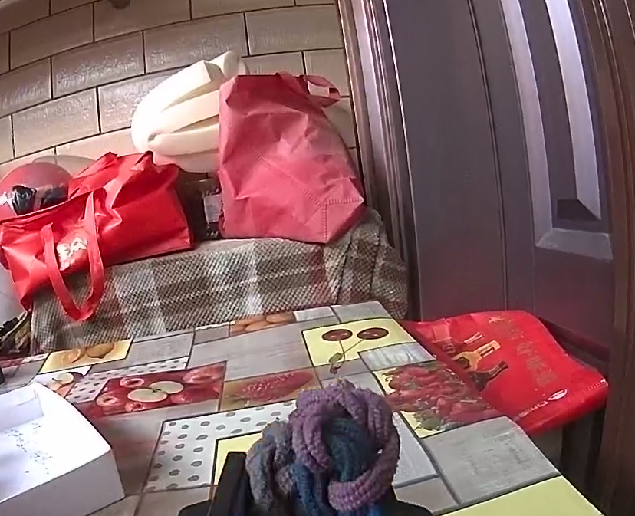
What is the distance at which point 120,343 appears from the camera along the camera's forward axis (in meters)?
0.705

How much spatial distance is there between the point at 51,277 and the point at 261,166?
44.3 cm

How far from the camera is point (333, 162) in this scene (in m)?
0.826

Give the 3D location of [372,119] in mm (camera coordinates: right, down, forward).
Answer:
(113, -289, 953)

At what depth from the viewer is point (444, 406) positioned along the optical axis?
371 millimetres

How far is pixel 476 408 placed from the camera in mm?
356

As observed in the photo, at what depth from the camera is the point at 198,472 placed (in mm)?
332

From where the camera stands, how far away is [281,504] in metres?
0.094

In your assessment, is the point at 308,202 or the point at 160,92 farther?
the point at 160,92

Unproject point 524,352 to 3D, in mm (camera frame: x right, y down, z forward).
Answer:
(321, 136, 674)

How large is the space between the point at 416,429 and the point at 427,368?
0.124m

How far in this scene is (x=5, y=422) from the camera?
428 millimetres

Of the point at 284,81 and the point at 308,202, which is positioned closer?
the point at 308,202

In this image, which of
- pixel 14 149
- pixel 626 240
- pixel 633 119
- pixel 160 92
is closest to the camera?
pixel 633 119

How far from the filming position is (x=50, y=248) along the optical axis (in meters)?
0.811

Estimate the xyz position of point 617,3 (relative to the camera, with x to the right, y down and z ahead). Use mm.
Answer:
(236, -218, 283)

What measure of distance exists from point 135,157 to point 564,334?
828 mm

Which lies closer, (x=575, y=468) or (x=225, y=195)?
(x=575, y=468)

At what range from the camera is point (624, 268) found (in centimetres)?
33.3

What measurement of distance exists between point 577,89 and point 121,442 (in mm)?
700

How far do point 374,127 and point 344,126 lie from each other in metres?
0.174

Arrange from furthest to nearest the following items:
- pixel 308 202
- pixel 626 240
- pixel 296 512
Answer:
pixel 308 202 → pixel 626 240 → pixel 296 512

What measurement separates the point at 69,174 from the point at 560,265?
3.412 ft
